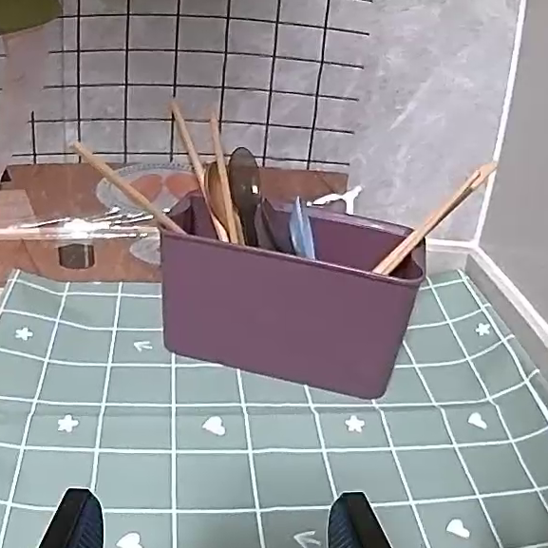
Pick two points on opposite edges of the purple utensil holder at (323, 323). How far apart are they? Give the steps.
Physical size ≈ 17.9 cm
Edges: (162, 260), (408, 319)
Size in the image = √((408 − 162)² + (319 − 260)²) = 253 px
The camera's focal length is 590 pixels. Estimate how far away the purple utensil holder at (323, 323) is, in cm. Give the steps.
Distance = focal length × physical size / size in the image = 590 × 17.9 / 253 = 41.7 cm
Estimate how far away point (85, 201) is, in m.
0.507
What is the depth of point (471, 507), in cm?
34.3
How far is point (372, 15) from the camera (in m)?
0.421
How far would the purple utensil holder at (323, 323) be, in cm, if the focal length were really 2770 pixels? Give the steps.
Distance = focal length × physical size / size in the image = 2770 × 17.9 / 253 = 196.0 cm
